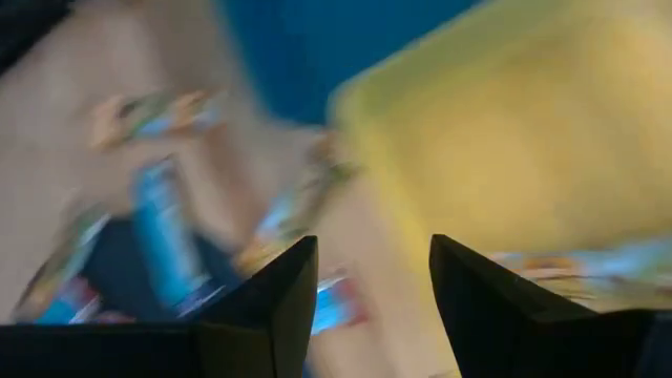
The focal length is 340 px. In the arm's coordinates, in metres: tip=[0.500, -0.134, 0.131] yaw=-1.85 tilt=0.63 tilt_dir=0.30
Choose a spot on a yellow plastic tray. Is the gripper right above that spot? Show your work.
Yellow plastic tray: pixel (505, 122)
Where the gripper would land: (428, 243)
Offset right in the image ≈ 0.052 m
Offset up in the image ≈ 0.076 m
Image right, in the arm's axes = (cos(yaw), sin(yaw)) = (cos(-1.85), sin(-1.85)) = (-0.276, -0.961)
Image up, in the arm's axes = (-sin(yaw), cos(yaw)) = (0.961, -0.276)
Move = offset right · image right + offset up · image up = 0.052 · (-0.276, -0.961) + 0.076 · (0.961, -0.276) = (0.059, -0.071) m
New position = tip + move = (0.500, -0.134) + (0.059, -0.071) = (0.559, -0.205) m
Length of the move = √(0.059² + (-0.071)²) = 0.092 m
Lined up (within 0.02 m)? 0.092 ≥ 0.02, so no
